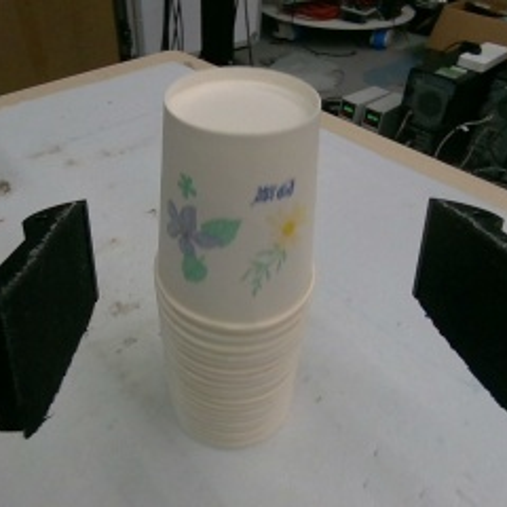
Q1. how wide is the top cup, more than 20 millimeters?
A1. Yes

Q2. Estimate the physical length of the top cup from the picture.
A2. ~99 millimeters

